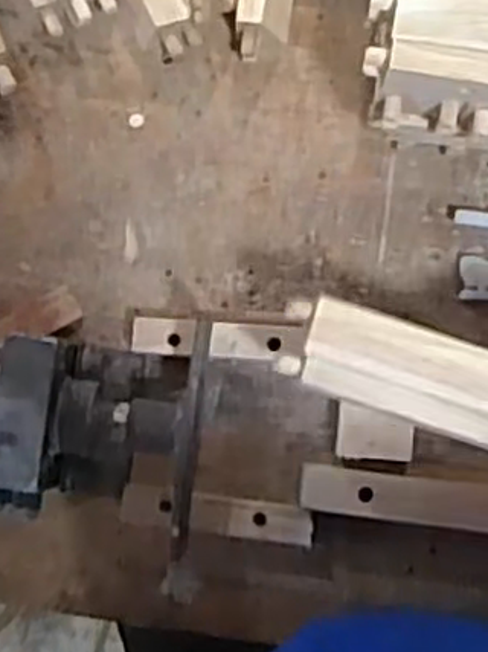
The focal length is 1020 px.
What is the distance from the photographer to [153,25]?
699 mm

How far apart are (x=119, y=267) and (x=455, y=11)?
0.287 m

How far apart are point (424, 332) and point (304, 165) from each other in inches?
7.49

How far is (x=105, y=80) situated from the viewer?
28.44 inches

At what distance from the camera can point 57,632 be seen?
4.990 ft

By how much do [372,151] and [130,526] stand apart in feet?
1.021

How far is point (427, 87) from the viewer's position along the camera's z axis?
588 millimetres

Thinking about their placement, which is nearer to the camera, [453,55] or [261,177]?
[453,55]

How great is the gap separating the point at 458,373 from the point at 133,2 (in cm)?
34.4

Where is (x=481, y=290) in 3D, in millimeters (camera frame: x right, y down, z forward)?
(160, -24, 696)

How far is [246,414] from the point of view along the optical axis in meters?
0.702

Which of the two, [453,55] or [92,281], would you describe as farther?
[92,281]

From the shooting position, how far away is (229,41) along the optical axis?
2.340 ft

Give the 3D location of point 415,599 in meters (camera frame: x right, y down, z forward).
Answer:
(0.116, 0.184, 0.693)

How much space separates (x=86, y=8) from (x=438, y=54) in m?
0.264

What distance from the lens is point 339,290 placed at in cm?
70.7

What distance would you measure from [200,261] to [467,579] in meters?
0.281

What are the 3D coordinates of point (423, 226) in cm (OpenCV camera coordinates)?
(12.3, -6.9, 70.7)

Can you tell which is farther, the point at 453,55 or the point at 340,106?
the point at 340,106

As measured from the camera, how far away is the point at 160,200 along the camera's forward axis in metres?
0.715

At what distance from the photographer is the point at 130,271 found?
712 millimetres
